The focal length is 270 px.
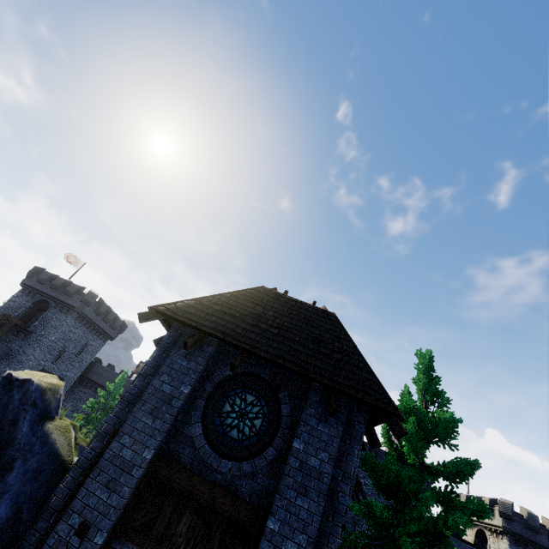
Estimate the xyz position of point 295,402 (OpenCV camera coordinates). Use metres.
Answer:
(0.55, 3.34, 7.15)

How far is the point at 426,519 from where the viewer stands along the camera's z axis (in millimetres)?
7039

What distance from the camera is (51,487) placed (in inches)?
242

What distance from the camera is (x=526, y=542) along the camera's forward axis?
33344 mm

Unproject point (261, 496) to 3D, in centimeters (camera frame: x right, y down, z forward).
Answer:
(-29, 488, 604)

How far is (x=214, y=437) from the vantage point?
6711mm

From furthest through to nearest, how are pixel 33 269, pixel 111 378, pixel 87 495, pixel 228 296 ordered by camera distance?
pixel 111 378, pixel 33 269, pixel 228 296, pixel 87 495

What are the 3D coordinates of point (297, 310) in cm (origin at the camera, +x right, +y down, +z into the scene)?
(82, 128, 990)

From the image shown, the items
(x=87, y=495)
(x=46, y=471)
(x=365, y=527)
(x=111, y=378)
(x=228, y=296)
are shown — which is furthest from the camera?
(x=111, y=378)

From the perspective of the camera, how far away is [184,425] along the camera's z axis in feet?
22.2

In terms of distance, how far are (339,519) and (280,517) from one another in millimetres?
1256

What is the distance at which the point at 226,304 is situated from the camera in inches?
354

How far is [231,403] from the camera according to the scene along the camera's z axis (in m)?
7.35

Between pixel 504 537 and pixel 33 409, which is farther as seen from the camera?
pixel 504 537

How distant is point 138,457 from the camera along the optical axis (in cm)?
611

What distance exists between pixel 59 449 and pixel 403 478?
30.1 ft

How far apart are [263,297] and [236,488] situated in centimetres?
566

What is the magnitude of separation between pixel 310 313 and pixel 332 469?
4772 mm

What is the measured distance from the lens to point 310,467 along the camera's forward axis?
6109mm

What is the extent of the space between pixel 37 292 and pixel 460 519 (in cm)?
4913

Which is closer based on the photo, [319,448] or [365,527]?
[319,448]

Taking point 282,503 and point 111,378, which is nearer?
point 282,503

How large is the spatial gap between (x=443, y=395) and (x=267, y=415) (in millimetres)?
6936
